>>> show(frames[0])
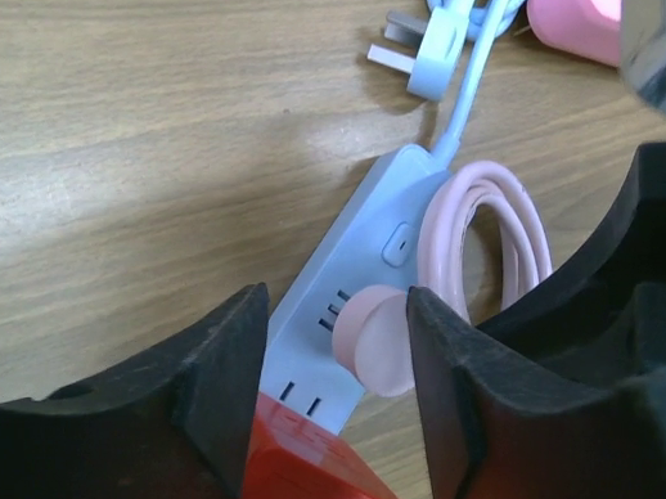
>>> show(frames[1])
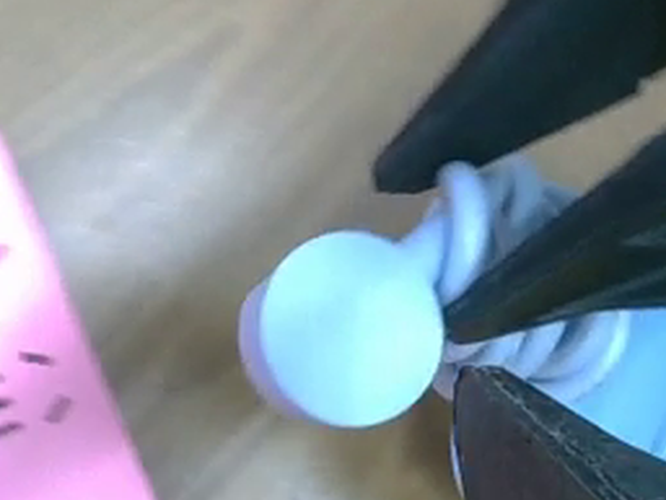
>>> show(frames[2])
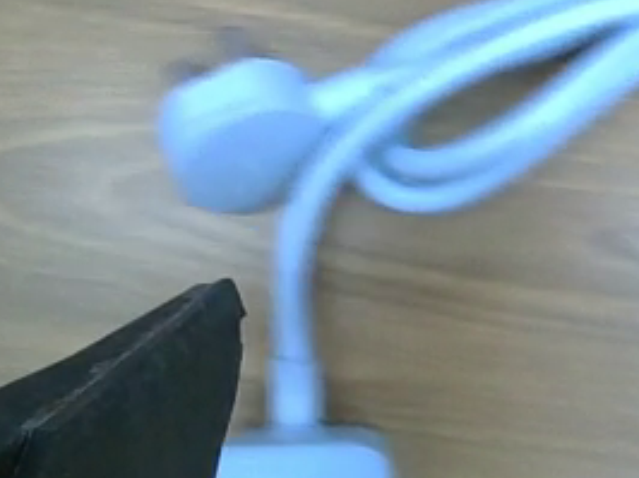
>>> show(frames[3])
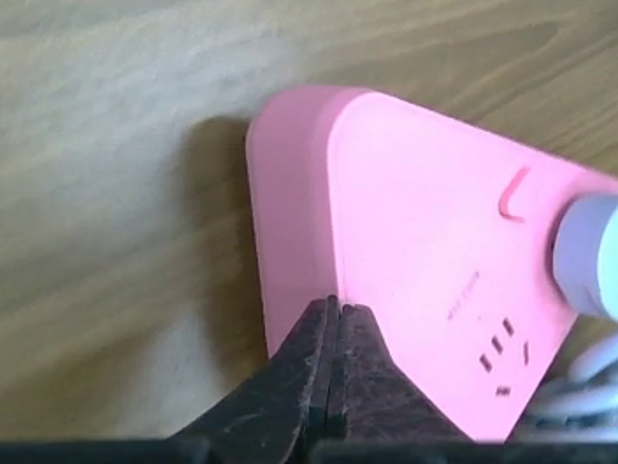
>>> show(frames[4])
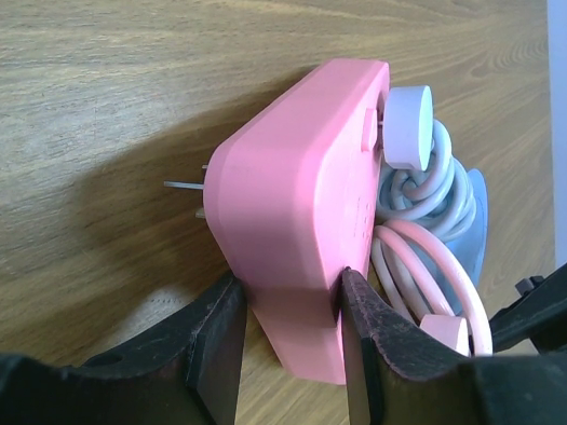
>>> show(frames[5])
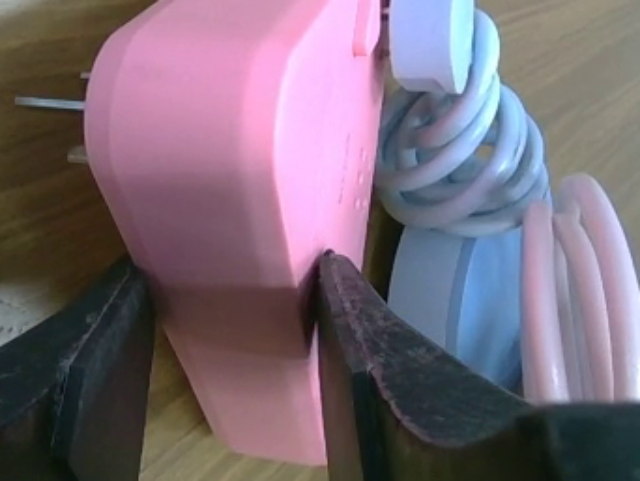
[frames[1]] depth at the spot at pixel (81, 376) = 25cm
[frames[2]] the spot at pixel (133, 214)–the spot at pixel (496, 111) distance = 9cm
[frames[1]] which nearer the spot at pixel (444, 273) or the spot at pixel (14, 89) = the spot at pixel (444, 273)
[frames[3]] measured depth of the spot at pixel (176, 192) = 18cm
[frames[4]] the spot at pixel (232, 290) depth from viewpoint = 12cm
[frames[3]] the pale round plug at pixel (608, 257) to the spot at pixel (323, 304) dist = 9cm
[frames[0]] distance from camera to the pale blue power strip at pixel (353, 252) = 19cm
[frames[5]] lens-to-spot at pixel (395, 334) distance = 10cm
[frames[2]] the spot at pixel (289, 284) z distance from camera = 23cm
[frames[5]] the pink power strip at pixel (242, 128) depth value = 10cm
